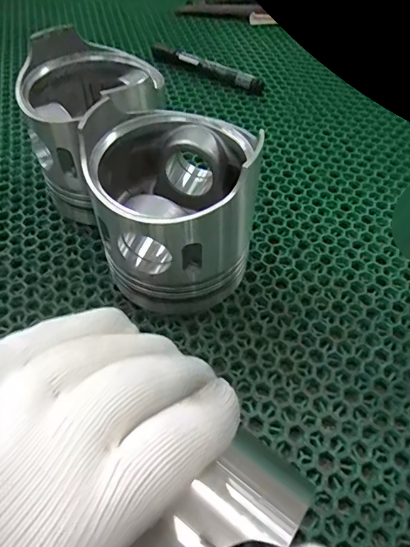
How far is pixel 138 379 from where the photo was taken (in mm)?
139

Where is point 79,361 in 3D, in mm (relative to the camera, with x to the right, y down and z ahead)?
(-41, 29, 140)

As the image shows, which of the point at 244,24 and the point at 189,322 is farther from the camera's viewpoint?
the point at 244,24

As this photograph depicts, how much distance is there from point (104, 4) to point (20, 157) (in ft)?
1.166

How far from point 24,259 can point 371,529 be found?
11.18 inches

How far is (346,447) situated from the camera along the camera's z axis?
0.808 feet

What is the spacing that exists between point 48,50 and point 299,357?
284 millimetres

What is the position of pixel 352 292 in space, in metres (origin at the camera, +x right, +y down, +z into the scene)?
(0.106, 0.014, 0.310)

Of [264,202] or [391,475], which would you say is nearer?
[391,475]

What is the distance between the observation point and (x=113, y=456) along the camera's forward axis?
4.71 inches

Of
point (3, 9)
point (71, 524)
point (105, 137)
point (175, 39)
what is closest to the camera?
point (71, 524)

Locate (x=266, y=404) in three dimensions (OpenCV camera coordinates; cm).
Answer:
(3.8, 8.0, 26.2)

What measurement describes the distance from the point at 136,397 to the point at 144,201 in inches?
5.70

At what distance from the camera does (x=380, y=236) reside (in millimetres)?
343

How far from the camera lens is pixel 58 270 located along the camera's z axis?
1.053 feet

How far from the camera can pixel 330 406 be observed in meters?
0.261

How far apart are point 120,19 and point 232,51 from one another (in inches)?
6.91

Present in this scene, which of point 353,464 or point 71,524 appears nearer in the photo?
point 71,524

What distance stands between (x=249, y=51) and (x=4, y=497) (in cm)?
54.9

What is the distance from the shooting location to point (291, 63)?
52.1cm

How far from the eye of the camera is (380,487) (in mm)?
234

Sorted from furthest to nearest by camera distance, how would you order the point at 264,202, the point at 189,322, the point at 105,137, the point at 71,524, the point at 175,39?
the point at 175,39, the point at 264,202, the point at 189,322, the point at 105,137, the point at 71,524

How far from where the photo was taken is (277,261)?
328 millimetres
